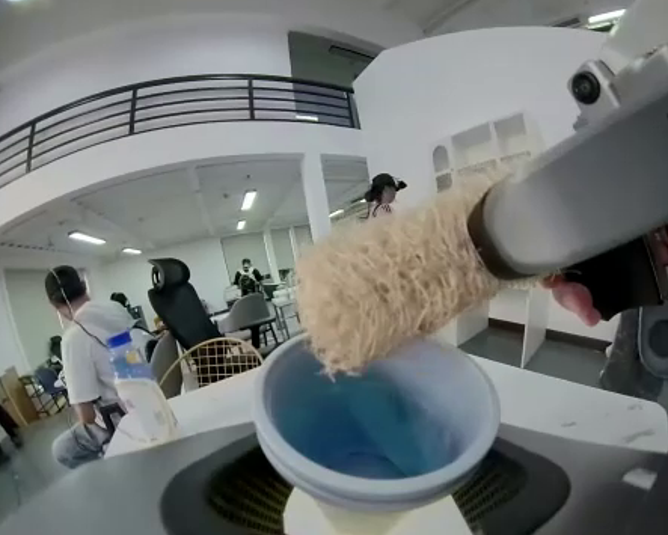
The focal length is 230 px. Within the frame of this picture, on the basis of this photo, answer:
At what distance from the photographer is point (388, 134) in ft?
9.217

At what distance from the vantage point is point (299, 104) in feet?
10.257

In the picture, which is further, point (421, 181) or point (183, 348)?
point (421, 181)

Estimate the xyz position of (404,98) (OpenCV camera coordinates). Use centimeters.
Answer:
(78.6, -210.0, 244.4)

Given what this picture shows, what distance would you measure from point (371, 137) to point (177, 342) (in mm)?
3349

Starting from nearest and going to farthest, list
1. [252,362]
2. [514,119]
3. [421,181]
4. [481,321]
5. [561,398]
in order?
1. [561,398]
2. [252,362]
3. [514,119]
4. [481,321]
5. [421,181]

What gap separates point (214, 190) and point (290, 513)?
4.542m

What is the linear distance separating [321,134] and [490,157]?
223.1 cm

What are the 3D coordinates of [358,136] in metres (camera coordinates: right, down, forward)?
(0.318, -1.996, 3.284)

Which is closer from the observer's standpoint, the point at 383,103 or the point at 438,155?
the point at 438,155

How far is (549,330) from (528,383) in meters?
2.015

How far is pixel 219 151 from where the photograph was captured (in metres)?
2.527

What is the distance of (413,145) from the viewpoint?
2454 millimetres

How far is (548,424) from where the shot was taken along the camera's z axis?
0.535 feet

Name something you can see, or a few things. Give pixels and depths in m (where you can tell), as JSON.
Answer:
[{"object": "beige fuzzy brush", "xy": [389, 281], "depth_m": 0.051}, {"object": "light blue cup", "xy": [377, 431]}]

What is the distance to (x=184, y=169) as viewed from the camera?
2803 millimetres

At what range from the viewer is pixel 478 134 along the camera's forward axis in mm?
1669

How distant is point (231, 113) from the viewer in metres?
2.747
